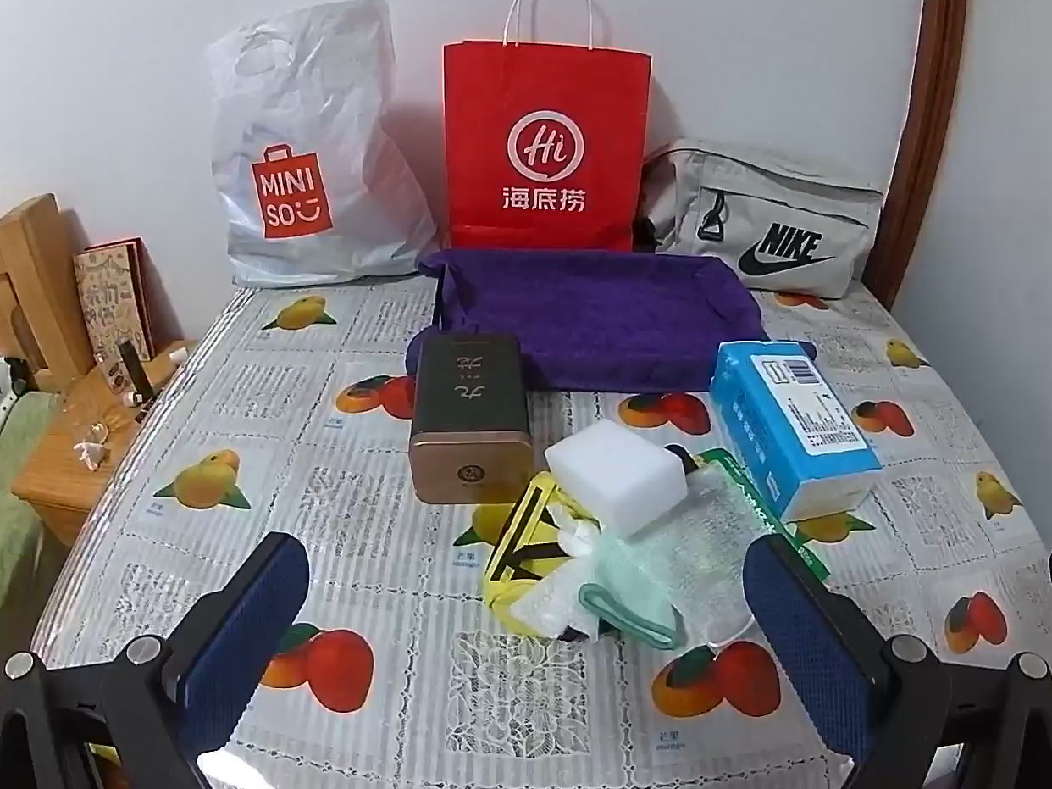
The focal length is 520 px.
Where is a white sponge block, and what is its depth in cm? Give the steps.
Pixel: (622, 479)
Edges: (575, 500), (659, 447)
Size in pixels = sqrt((659 - 575)^2 + (500 - 447)^2) = 99 px
Real size ≈ 5.7 cm
Distance = focal length * real size / size in pixels = 520 * 5.7 / 99 = 29.9 cm
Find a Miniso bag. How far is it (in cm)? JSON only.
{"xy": [322, 199], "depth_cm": 48.8}
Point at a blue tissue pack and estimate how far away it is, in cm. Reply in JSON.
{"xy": [811, 463], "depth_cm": 32.9}
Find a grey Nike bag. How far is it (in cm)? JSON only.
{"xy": [797, 230], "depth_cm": 58.3}
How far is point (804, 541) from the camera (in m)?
0.344
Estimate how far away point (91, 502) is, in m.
0.509
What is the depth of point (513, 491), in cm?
36.0
